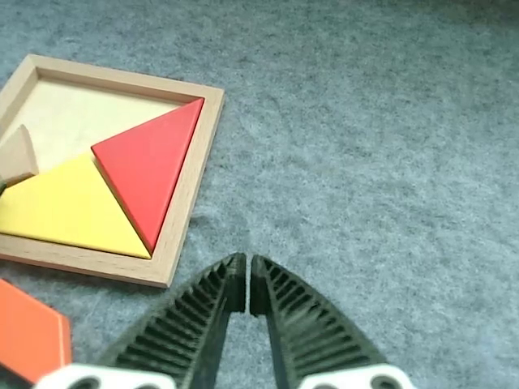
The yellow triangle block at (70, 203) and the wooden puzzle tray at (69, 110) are 2.6 inches apart.
